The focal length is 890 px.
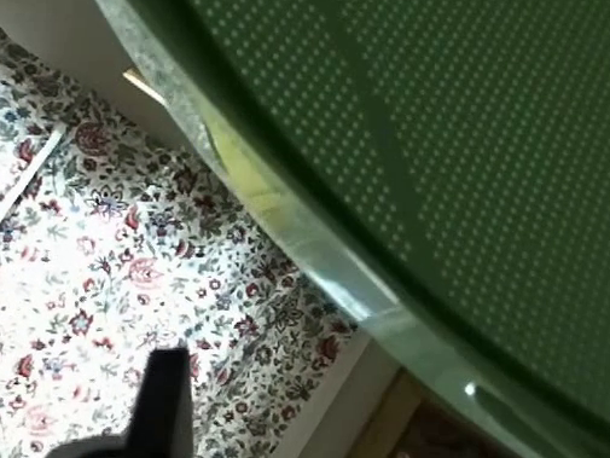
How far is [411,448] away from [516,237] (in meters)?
1.286

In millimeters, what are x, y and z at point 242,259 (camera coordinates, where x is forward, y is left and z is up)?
(1454, 104, -51)

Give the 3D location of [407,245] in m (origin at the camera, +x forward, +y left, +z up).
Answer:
(0.186, -0.021, -0.004)

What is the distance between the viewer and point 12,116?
4.732 ft

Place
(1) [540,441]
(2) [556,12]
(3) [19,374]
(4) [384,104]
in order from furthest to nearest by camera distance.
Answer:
(3) [19,374], (2) [556,12], (4) [384,104], (1) [540,441]

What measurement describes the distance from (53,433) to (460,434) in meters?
0.653

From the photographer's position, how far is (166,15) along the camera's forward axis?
0.601 feet

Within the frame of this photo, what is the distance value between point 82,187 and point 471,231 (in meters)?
1.312

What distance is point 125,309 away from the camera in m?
1.417

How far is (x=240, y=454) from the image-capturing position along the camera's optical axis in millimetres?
1395

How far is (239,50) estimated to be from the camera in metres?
0.190

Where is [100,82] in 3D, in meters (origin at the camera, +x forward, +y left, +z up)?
(1.470, 0.340, 0.242)

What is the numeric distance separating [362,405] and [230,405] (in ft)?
0.710

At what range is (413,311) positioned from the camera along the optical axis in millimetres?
174

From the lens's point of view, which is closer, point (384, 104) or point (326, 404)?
point (384, 104)

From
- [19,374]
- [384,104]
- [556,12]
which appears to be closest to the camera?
[384,104]

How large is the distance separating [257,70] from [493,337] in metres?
0.074

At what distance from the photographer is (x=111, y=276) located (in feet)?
4.672

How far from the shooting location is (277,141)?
6.97 inches

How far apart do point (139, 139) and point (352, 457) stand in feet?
2.053

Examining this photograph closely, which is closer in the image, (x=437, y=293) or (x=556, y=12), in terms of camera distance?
(x=437, y=293)

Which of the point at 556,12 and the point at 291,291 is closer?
the point at 556,12

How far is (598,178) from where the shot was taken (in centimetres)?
21.7
